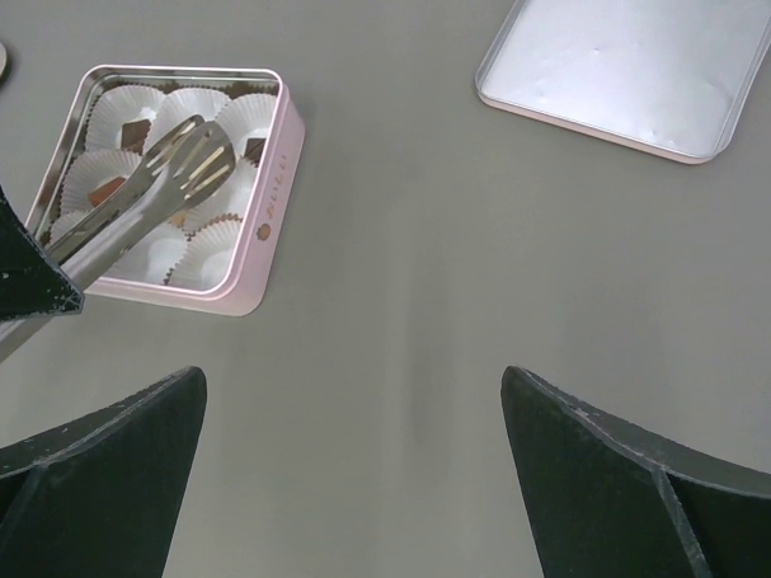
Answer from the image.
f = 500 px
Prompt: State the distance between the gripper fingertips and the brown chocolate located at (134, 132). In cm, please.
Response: 37.7

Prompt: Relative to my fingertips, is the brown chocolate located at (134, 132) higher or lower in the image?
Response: higher

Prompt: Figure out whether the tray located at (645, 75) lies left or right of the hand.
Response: right

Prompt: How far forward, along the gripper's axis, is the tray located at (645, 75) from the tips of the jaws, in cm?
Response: 29.0

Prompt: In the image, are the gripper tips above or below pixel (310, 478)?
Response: above

